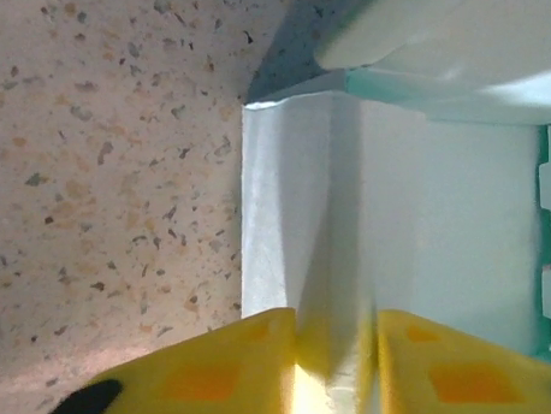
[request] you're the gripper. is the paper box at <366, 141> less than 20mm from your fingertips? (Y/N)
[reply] N.
